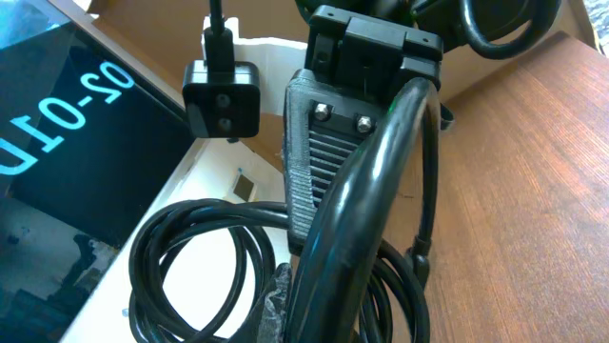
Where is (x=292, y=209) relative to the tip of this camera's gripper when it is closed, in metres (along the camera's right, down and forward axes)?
(-0.004, -0.019, 0.032)

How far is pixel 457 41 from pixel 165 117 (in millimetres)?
869

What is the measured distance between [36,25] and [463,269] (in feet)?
3.532

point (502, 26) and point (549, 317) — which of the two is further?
point (549, 317)

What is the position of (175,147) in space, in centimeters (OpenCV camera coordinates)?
(-36.3, -7.0, 86.4)

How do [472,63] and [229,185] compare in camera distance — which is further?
[229,185]

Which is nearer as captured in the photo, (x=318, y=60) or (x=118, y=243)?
(x=318, y=60)

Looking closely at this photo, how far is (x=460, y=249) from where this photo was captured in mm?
525

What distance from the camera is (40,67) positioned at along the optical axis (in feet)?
2.299

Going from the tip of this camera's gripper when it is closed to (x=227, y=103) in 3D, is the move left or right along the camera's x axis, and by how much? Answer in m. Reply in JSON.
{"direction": "left", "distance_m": 0.043}

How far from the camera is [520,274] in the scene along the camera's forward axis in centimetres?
43.2

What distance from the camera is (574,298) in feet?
1.228

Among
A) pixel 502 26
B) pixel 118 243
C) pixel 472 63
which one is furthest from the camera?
pixel 472 63

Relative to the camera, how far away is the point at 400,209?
69.4 cm

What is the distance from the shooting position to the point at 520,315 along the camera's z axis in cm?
40.3

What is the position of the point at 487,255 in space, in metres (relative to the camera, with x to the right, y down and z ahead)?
(0.288, 0.132, 0.484)

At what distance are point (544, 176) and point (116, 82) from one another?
3.248 ft

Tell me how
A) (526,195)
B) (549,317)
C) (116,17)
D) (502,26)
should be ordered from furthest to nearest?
(116,17)
(526,195)
(549,317)
(502,26)

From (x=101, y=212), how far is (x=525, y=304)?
76.1 centimetres

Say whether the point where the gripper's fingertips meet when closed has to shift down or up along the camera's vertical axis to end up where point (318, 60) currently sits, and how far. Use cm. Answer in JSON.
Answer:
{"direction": "up", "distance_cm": 9.0}

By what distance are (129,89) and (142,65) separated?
8.8 cm

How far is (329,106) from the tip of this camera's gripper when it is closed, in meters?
0.085

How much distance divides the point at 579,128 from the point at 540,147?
57 millimetres

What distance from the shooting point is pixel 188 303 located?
62.6cm

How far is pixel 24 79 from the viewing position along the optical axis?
2.170ft

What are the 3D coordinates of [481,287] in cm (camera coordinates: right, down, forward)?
(26.5, 17.3, 46.1)

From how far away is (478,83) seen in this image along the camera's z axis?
76.2 centimetres
